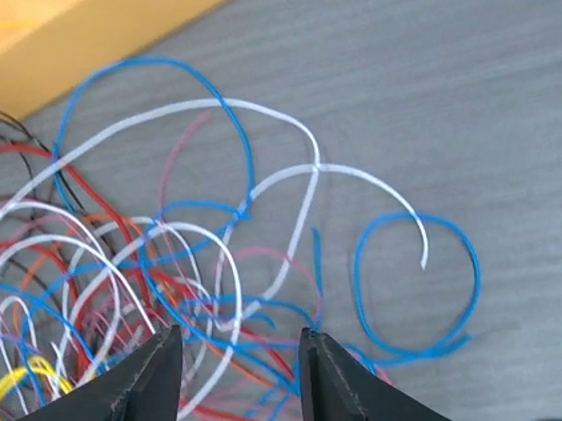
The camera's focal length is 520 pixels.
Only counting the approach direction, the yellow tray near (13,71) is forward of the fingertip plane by 19.7 cm.
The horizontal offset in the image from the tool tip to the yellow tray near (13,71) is 13.2 cm to the left.
